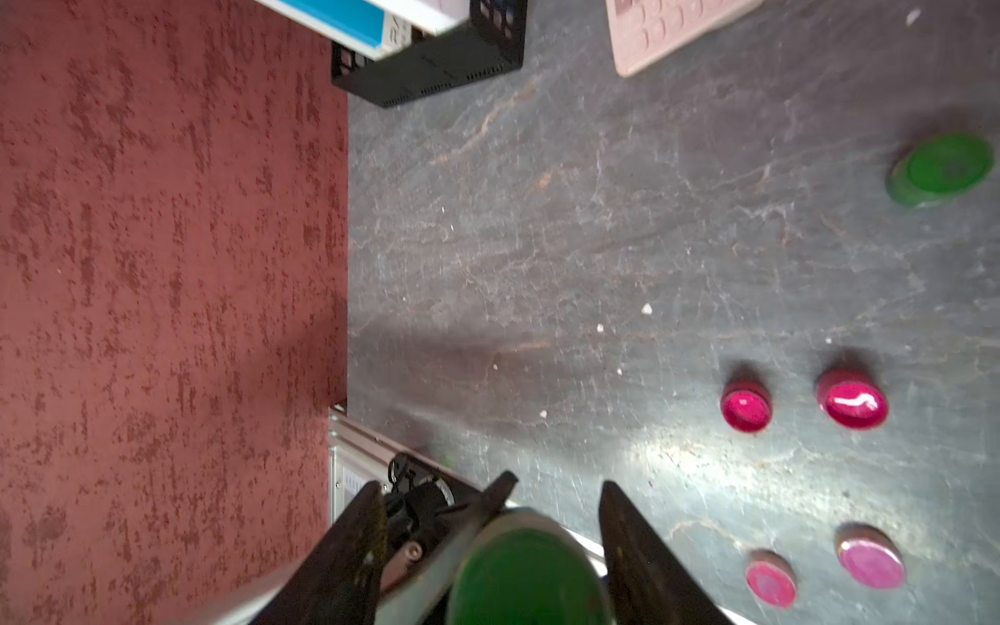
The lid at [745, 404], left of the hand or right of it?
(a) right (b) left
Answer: (a)
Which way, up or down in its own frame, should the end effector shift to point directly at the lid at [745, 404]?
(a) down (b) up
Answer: (a)
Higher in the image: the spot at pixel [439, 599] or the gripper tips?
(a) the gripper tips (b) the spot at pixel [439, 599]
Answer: (a)
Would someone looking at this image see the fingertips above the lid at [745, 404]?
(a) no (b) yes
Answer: (a)
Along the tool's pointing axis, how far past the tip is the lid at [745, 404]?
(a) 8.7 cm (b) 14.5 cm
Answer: (b)
